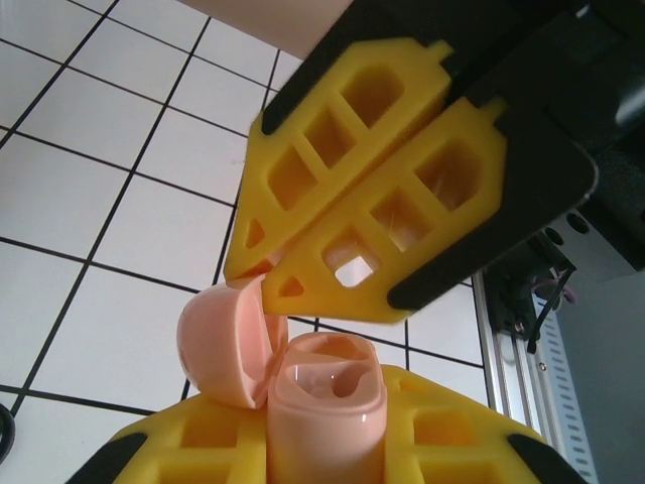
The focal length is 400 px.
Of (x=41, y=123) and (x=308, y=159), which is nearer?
(x=308, y=159)

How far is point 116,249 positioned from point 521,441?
334mm

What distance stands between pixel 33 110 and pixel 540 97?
43.1cm

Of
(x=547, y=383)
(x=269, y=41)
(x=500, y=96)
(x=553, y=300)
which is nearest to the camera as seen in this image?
(x=500, y=96)

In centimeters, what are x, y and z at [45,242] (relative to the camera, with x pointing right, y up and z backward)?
(-21.5, 0.1, -30.8)

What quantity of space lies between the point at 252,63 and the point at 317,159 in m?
0.504

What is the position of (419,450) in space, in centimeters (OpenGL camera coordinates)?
(1.6, -3.2, -6.2)

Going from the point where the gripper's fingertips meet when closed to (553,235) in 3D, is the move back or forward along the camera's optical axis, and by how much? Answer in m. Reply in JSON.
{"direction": "forward", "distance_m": 0.021}

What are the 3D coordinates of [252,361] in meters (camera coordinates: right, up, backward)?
(-0.012, -0.021, -0.071)

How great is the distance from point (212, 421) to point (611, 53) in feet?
0.286

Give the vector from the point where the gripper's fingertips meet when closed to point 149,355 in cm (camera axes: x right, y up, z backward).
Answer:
(-13.1, -5.0, -20.7)

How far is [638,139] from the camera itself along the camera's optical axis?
7.9cm

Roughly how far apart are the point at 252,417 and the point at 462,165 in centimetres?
5.8

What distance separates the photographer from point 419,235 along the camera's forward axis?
73 mm

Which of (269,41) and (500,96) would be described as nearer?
(500,96)

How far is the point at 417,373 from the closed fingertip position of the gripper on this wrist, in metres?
0.327

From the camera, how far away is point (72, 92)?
15.18 inches

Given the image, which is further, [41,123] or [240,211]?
[41,123]

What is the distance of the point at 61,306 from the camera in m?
0.292

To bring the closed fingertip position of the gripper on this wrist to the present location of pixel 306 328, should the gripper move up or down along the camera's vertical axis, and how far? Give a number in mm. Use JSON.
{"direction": "down", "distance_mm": 43}

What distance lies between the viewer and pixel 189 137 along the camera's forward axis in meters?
0.419

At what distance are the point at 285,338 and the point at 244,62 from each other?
1.670 feet

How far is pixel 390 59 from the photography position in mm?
73

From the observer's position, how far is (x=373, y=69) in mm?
76

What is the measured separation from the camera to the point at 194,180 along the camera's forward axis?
0.395 m

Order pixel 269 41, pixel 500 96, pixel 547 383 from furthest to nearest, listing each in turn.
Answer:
pixel 269 41 → pixel 547 383 → pixel 500 96

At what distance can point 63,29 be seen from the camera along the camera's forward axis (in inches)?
16.52
